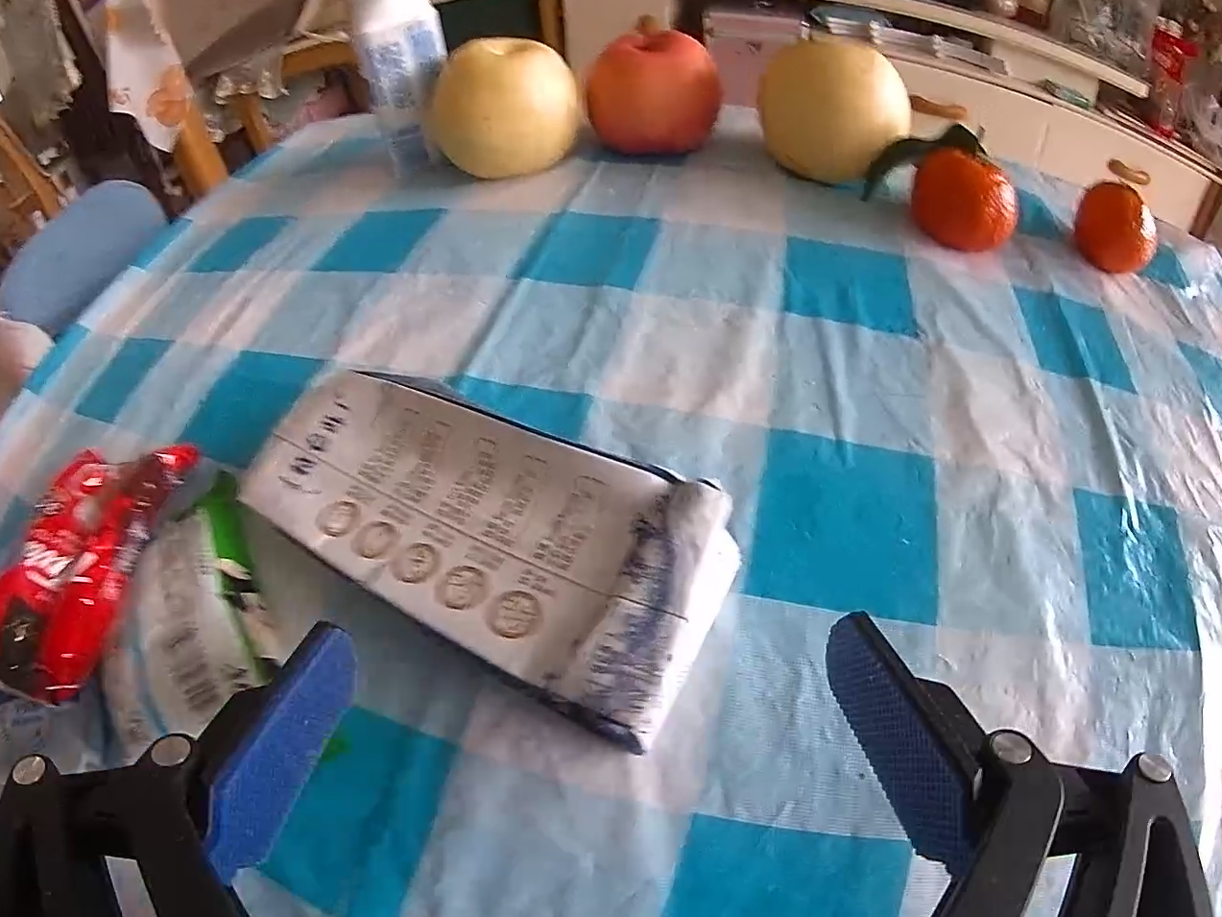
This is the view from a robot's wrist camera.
For the flattened carton near <501, 542>, the width is 2.1 in.
Of the fruit near <655, 90> and the flattened carton near <501, 542>, the lower depth value goes to the flattened carton.
Going straight from the fruit near <655, 90> to the flattened carton near <501, 542> covers 9.7 in.
